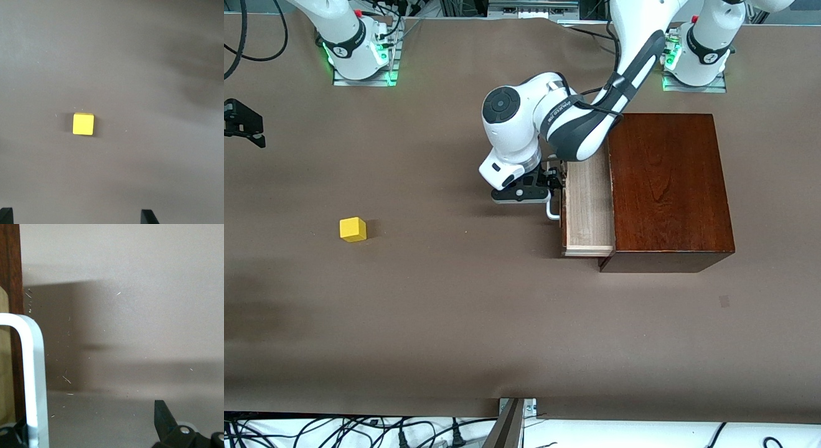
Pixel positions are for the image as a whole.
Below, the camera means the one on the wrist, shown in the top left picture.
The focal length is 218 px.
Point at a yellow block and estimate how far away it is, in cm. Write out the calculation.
Pixel: (82, 123)
Edge pixels: (82, 135), (84, 113)
Apparent size = √((84 - 82)² + (135 - 113)²) = 22 px
Real size ≈ 5.4 cm
Depth = focal length · real size / apparent size = 218 · 5.4 / 22 = 53.5 cm
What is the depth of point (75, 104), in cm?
57.5
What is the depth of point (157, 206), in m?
0.634
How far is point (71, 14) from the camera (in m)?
0.529
